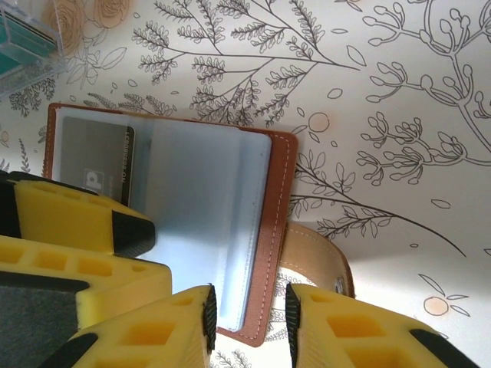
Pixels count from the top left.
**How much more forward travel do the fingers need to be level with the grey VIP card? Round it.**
9 cm.

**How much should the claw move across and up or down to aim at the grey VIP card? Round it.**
9 cm left, 1 cm up.

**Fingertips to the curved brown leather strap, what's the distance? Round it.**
5 cm.

